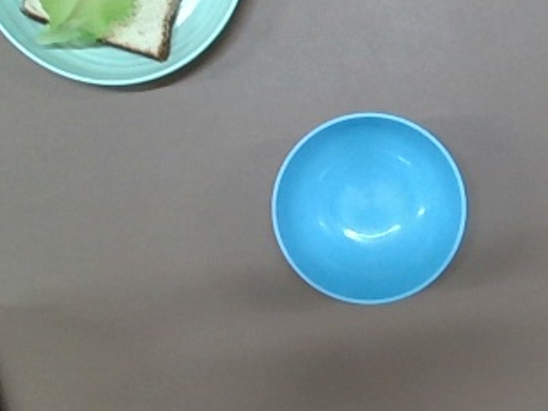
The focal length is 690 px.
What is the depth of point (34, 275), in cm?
53.7
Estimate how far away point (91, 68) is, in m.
0.499
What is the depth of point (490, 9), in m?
0.511
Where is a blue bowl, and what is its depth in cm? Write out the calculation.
Position in the image: (369, 197)
Endpoints: (272, 209), (465, 209)
Apparent size = 465 − 272 = 193 px
Physical size ≈ 13.4 cm
Distance = focal length × physical size ÷ apparent size = 690 × 13.4 ÷ 193 = 47.9 cm
